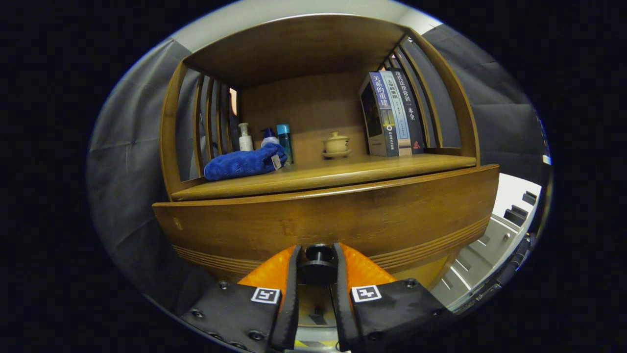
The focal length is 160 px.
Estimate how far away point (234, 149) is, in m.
0.481
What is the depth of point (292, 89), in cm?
50.8
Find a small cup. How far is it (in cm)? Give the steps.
Position in the image: (336, 143)
Endpoints: (323, 141), (348, 141)
Apparent size = 348 − 323 = 25 px
Actual size ≈ 7.4 cm
Depth = focal length × actual size ÷ apparent size = 160 × 7.4 ÷ 25 = 47.4 cm
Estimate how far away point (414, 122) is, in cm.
31.7
